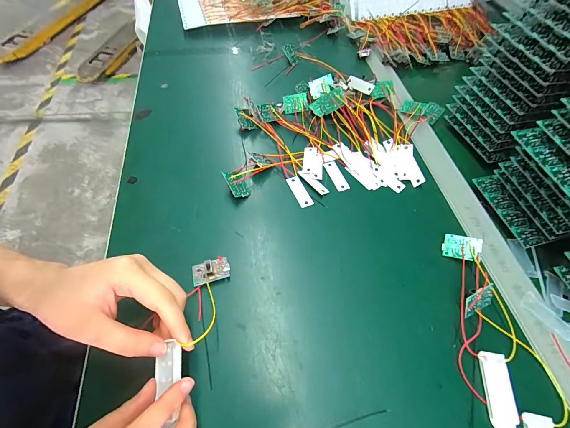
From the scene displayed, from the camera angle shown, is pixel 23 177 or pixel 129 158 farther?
pixel 23 177

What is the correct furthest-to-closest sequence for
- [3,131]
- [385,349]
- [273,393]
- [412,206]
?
[3,131], [412,206], [385,349], [273,393]

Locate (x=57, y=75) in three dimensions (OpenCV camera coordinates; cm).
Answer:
(-137.7, -83.8, 177.6)

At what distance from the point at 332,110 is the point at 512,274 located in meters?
0.302

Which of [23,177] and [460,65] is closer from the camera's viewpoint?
[460,65]

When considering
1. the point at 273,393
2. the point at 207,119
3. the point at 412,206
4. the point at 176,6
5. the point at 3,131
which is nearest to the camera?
the point at 273,393

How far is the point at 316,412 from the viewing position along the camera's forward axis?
238 mm

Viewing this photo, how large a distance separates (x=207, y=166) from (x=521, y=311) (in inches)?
15.39

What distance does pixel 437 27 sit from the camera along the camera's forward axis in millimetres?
567

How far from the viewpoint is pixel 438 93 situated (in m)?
0.625

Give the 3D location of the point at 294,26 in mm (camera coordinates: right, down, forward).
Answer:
(20, -388, 604)

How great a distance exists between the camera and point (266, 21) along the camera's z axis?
1.937 feet

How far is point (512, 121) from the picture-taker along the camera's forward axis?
0.364 metres

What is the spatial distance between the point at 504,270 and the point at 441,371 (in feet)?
0.448

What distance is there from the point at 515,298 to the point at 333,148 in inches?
10.42

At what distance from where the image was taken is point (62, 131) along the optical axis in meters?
1.511

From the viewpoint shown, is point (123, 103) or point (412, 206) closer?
point (412, 206)

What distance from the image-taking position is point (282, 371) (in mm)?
253

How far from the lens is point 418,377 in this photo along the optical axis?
0.254 meters

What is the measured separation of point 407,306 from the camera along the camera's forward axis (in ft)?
0.944

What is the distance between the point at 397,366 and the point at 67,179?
5.057 feet

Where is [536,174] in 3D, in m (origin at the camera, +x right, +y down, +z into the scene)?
(0.288, -0.045, 0.332)

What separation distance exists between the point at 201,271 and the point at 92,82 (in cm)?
196.6
